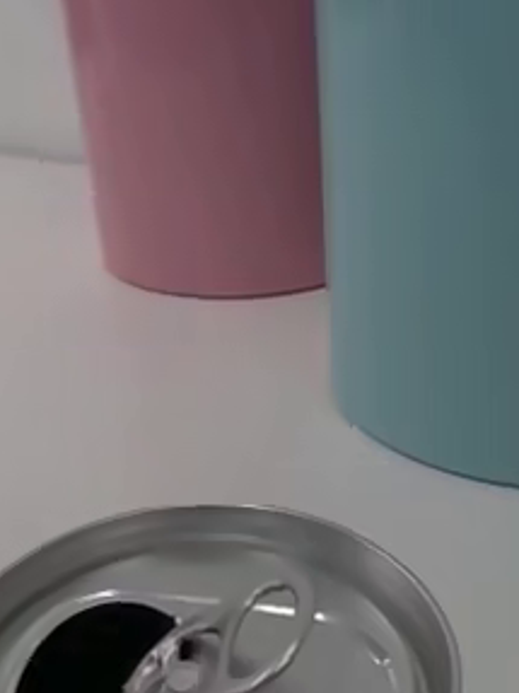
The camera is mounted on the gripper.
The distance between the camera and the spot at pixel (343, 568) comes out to 10cm.
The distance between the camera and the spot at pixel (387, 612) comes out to 10cm.
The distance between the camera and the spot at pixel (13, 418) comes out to 35cm.
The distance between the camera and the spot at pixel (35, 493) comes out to 30cm.
